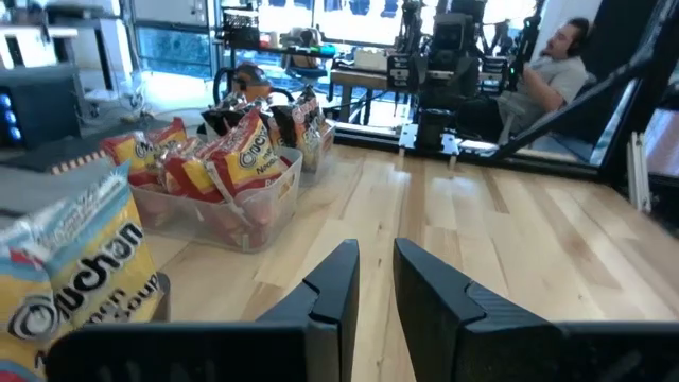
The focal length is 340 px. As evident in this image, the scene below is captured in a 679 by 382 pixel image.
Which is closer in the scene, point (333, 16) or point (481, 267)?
point (481, 267)

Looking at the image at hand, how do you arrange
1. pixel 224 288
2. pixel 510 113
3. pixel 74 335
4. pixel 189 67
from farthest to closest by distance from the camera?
pixel 189 67
pixel 510 113
pixel 224 288
pixel 74 335

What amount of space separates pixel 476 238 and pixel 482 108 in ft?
6.890

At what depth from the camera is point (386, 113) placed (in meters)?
3.306

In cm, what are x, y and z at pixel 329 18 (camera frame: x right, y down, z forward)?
(-15.0, -197.5, 385.5)

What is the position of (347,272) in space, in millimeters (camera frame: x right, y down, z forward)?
(1, 18, 80)

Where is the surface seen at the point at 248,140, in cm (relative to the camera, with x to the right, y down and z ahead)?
(-10.9, -6.2, 39.8)

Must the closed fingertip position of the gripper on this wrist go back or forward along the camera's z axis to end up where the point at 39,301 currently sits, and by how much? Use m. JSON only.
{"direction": "forward", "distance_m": 0.033}

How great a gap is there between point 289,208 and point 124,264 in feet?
0.898

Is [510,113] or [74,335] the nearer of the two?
[74,335]

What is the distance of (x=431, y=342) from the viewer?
2.84 inches

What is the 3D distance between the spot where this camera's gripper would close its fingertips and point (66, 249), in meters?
0.146

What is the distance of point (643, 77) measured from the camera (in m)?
0.606

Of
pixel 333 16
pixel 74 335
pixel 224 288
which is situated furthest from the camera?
pixel 333 16

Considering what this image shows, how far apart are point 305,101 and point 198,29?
451.5cm

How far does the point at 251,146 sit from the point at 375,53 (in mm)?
2097

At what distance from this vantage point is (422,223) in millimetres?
481

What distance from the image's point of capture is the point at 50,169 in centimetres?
234.1

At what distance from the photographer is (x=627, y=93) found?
634mm

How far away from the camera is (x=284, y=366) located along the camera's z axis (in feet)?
0.118

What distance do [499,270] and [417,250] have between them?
1.139ft

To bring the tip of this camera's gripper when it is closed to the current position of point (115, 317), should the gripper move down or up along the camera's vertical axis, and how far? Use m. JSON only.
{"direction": "down", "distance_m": 0.042}

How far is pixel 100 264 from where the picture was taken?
0.537 feet

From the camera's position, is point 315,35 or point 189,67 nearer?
point 315,35

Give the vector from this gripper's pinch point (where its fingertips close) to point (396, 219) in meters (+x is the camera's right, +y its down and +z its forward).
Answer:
(0.065, 0.016, 0.375)

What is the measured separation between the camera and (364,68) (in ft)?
7.345

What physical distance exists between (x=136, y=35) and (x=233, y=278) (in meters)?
5.244
